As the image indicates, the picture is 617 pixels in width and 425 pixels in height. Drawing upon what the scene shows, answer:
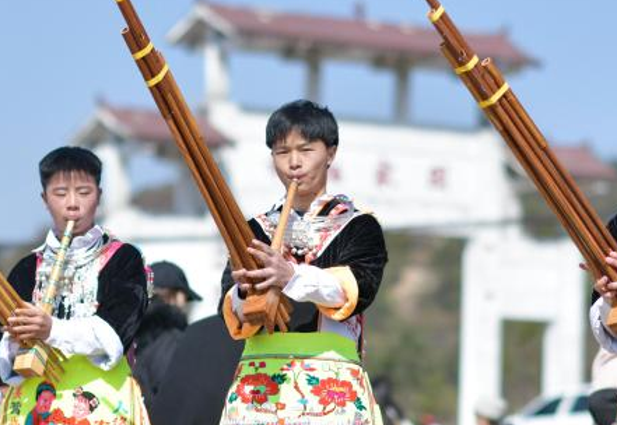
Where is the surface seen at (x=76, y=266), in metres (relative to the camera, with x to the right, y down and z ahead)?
(-0.76, 0.18, 12.06)

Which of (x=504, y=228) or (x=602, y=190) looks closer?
(x=504, y=228)

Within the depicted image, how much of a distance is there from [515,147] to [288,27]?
140 feet

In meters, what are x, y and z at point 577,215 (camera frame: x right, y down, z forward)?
(0.73, 0.01, 10.04)

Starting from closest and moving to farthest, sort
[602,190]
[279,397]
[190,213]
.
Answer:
1. [279,397]
2. [190,213]
3. [602,190]

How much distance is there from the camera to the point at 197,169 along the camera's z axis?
10709mm

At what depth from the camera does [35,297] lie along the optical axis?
11991mm

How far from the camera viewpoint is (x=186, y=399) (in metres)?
14.6

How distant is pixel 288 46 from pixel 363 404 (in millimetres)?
40647

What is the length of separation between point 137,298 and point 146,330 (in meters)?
4.01

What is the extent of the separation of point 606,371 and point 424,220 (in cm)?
4021

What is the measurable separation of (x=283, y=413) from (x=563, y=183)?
4.33 feet

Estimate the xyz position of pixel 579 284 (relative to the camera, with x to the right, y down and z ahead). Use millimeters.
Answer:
(4044, 1074, 54915)

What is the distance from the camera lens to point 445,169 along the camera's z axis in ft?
173

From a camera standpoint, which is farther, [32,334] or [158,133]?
[158,133]

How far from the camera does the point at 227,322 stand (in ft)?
35.9

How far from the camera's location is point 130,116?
171 ft

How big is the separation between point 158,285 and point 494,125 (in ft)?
19.2

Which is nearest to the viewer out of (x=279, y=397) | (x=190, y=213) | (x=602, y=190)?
(x=279, y=397)

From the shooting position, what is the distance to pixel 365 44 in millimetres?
51464

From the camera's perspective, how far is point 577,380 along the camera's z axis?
54.6 meters

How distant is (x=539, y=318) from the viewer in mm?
53365

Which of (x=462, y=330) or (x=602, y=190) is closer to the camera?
(x=462, y=330)
